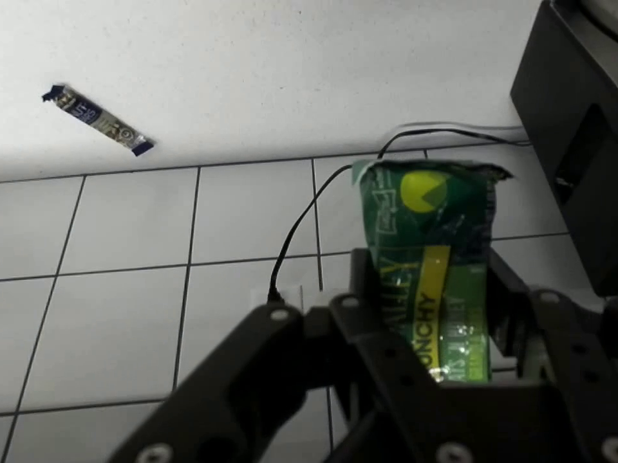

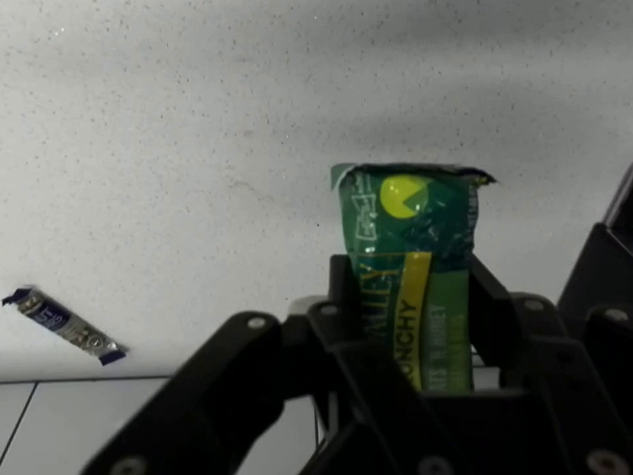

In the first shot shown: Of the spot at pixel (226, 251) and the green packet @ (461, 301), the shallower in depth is the green packet @ (461, 301).
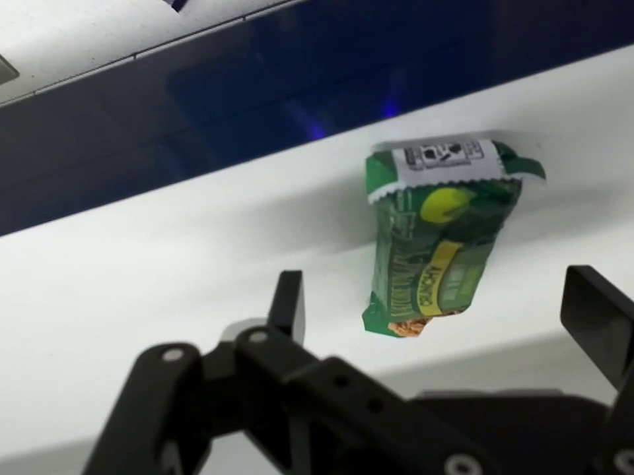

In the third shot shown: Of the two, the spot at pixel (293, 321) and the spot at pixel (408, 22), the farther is the spot at pixel (408, 22).
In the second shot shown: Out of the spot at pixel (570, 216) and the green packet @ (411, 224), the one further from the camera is the spot at pixel (570, 216).
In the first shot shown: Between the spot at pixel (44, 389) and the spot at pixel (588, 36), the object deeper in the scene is the spot at pixel (44, 389).
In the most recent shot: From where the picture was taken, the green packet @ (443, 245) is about 6.1 inches away.
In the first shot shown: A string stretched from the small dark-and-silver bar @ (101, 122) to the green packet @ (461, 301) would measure 28.7 inches.
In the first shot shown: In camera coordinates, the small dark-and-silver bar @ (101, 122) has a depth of 29.3 inches.
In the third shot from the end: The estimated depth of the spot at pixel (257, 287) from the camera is 28.1 inches.
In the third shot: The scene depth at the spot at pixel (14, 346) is 9.1 inches.
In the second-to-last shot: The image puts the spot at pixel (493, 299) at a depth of 5.3 inches.
